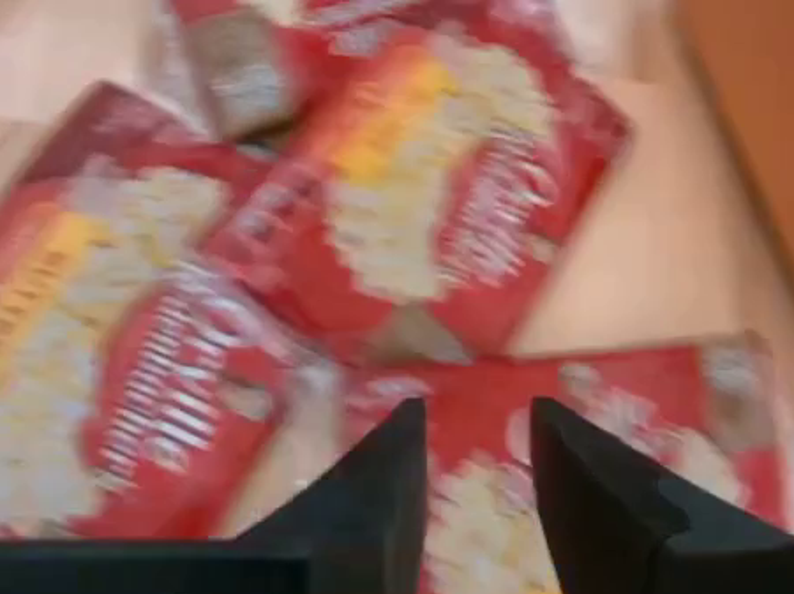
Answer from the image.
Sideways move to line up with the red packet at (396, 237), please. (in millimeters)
left: 24 mm
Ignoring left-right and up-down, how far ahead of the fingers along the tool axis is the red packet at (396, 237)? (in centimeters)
about 11.1 cm
